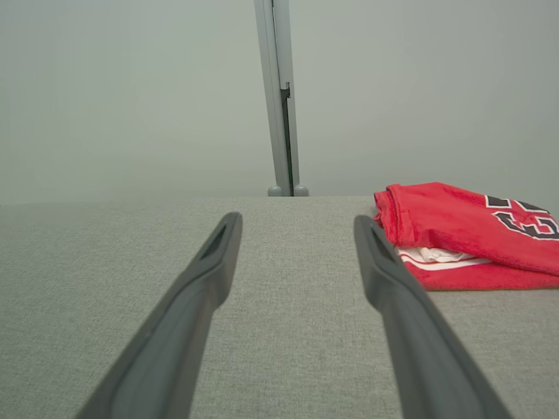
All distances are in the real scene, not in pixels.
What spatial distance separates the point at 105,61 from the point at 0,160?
1.709 feet

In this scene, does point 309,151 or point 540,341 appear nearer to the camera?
point 540,341

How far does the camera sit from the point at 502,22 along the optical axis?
1.617ft

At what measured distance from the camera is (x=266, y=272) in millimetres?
307

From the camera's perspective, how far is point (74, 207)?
53.1 cm

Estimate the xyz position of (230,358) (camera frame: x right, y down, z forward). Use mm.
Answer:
(-39, 119, 229)

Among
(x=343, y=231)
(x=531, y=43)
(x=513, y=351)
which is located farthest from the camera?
(x=531, y=43)

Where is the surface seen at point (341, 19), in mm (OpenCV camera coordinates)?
(124, -383, 549)

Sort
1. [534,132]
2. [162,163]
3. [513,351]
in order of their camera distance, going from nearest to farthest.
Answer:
[513,351], [534,132], [162,163]

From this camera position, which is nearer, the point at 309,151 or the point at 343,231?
the point at 343,231

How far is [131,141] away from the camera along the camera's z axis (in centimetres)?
77.4

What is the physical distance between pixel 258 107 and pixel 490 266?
1.856 feet

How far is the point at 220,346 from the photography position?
240mm

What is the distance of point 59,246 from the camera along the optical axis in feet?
1.310

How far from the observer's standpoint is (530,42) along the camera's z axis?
0.497 metres

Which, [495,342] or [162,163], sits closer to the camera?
[495,342]

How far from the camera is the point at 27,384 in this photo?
9.12 inches

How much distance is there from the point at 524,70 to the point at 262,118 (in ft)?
1.871

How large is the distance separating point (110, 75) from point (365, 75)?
596 millimetres

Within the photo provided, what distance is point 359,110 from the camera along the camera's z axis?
0.631 metres

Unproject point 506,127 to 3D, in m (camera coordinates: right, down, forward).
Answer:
(0.509, -0.186, 0.584)

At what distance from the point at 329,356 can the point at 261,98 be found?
0.583 meters

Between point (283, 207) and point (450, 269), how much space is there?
0.804 feet
